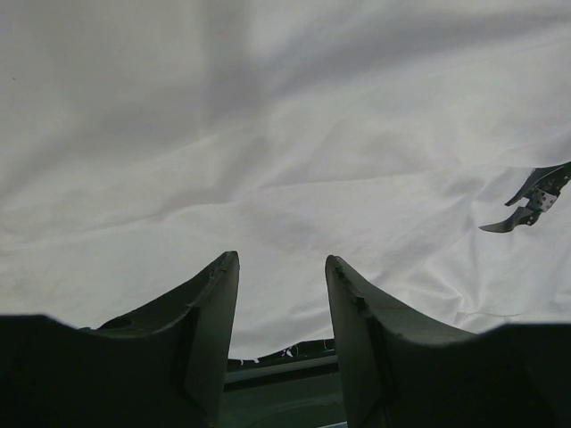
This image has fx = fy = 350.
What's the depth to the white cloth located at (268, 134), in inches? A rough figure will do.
8 in
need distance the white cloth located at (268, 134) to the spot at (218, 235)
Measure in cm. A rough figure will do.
8 cm
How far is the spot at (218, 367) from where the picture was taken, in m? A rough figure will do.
0.11 m
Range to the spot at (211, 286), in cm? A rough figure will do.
10 cm
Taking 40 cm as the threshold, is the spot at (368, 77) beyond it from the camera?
no
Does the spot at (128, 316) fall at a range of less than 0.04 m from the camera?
no
